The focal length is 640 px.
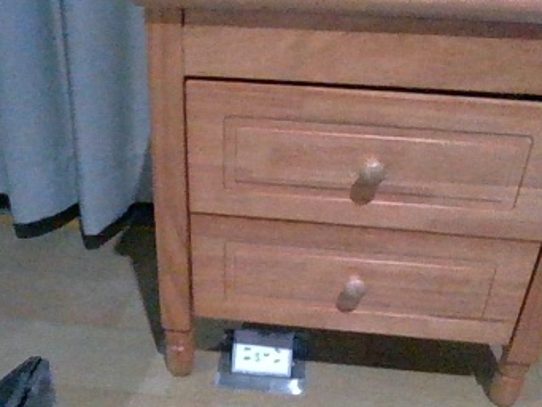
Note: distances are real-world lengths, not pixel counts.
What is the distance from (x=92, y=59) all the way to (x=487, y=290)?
1.907 feet

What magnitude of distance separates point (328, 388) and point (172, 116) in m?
0.425

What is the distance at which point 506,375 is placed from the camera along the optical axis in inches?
28.62

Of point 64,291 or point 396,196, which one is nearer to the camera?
point 396,196

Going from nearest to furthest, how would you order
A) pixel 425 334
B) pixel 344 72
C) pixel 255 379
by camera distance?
pixel 344 72
pixel 425 334
pixel 255 379

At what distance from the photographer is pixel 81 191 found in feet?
3.158

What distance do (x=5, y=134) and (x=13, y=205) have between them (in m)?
0.120

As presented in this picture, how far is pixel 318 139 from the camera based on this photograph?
1.887 feet

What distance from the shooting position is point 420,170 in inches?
22.99

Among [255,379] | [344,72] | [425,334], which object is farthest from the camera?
[255,379]

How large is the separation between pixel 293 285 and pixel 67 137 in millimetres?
518

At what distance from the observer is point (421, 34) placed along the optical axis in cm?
52.6

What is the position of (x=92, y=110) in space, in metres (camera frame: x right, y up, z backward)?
(-0.252, 0.130, -0.898)

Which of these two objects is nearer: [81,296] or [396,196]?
[396,196]

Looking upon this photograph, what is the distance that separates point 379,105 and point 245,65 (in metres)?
0.119

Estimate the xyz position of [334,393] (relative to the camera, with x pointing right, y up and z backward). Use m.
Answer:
(0.081, -0.244, -0.802)

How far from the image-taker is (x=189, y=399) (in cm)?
77.8

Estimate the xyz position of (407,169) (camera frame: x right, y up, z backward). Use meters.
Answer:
(0.123, 0.030, -0.584)

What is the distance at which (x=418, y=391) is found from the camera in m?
0.810

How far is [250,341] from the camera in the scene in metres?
0.828

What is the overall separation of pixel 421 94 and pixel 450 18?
6.7 centimetres

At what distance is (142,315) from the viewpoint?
3.037 feet

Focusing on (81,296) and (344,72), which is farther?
(81,296)
